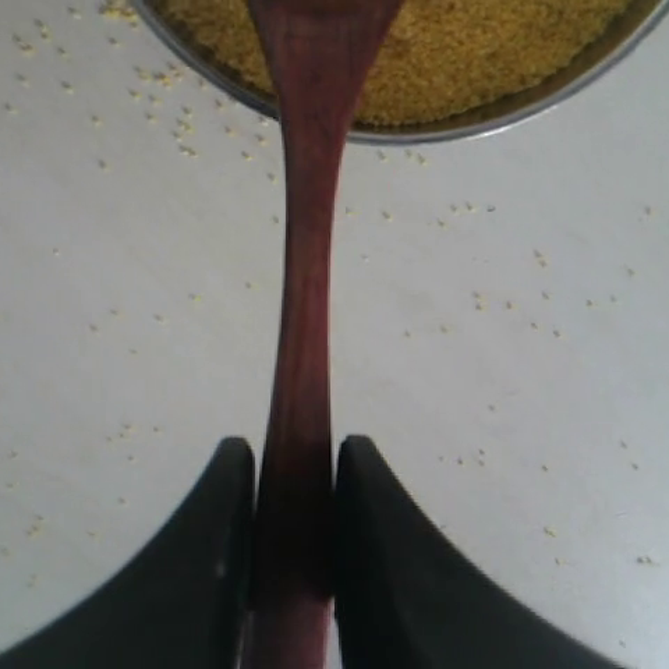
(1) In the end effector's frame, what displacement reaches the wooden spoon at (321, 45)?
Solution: I can touch the wooden spoon at (321, 45) with my fingertips by moving 0.4 centimetres to the right, 7.2 centimetres up and 1.2 centimetres forward.
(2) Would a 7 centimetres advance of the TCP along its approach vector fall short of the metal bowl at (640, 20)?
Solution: no
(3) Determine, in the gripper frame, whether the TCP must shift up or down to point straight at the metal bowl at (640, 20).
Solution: In the gripper's frame, the vertical direction toward the metal bowl at (640, 20) is up.
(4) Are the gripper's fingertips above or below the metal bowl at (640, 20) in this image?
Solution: In the image, the gripper's fingertips are below the metal bowl at (640, 20).
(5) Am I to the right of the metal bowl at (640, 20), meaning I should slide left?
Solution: no
